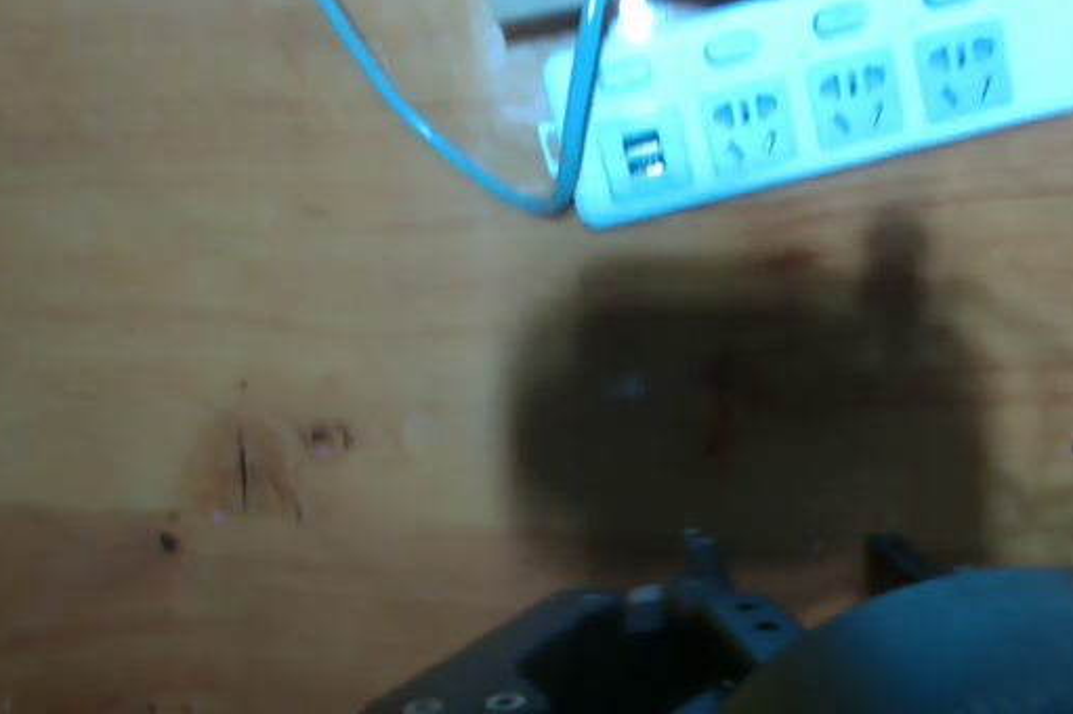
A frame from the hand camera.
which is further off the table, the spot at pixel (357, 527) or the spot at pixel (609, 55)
spot at pixel (609, 55)

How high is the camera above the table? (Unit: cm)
40.7

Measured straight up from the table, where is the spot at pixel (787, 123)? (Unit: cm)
2.8

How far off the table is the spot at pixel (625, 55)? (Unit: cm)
2.7

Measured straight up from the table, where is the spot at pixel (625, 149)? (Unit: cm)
2.8

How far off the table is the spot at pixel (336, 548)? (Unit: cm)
0.0

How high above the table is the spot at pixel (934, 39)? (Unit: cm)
3.0

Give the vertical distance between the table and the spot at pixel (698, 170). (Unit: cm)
2.8

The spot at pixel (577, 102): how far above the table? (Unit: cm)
4.2

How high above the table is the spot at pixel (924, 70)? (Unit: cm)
3.0

